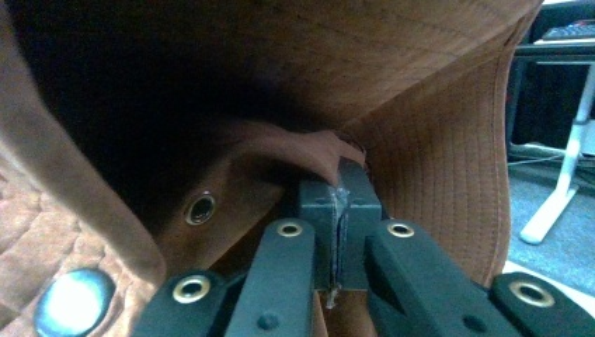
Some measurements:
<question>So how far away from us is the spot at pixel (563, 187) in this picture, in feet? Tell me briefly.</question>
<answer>4.5 ft, roughly.</answer>
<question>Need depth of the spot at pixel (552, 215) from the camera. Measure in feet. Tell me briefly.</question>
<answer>4.3 ft from the camera.</answer>
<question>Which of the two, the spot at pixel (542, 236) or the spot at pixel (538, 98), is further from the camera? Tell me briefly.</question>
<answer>My answer is the spot at pixel (538, 98).</answer>
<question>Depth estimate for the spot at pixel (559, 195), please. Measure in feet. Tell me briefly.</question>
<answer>Around 4.6 ft.</answer>
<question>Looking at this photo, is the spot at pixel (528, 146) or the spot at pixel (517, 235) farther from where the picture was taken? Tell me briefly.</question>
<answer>Looks like the spot at pixel (528, 146).</answer>
